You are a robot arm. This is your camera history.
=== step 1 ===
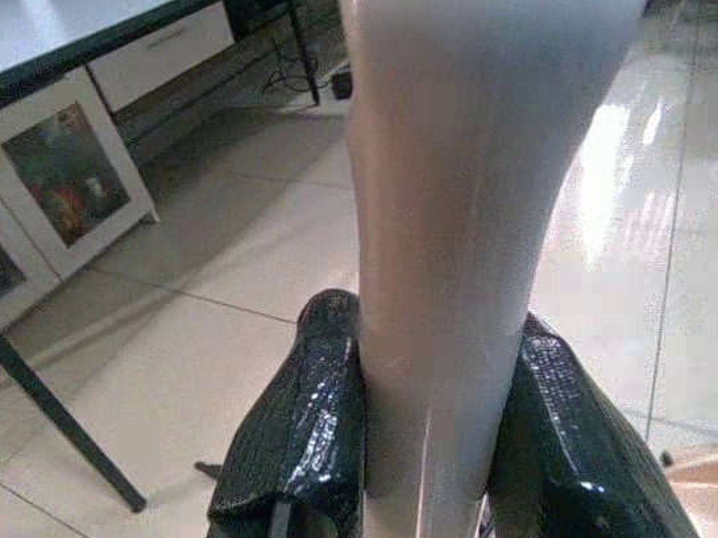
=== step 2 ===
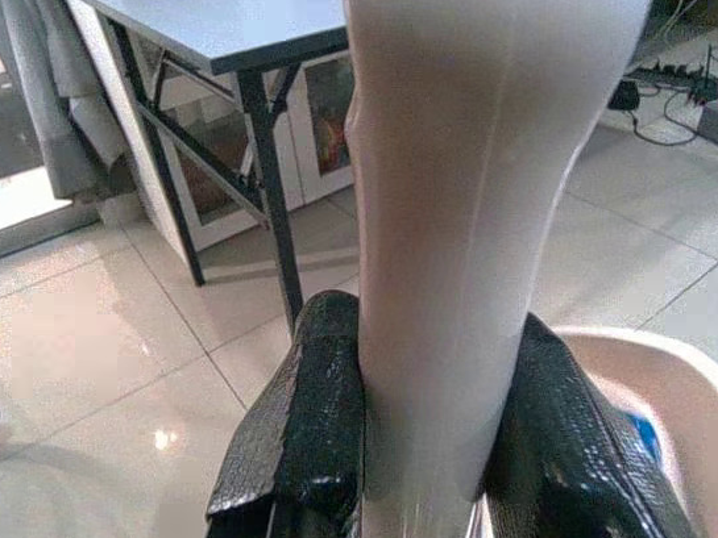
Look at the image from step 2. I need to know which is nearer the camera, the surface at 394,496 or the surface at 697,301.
the surface at 394,496
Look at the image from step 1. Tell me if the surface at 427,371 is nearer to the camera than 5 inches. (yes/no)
yes
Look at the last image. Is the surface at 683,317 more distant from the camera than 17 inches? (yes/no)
yes
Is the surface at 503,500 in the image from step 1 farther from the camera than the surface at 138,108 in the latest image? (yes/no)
no
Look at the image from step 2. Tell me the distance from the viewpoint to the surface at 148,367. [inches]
around 42.6 inches
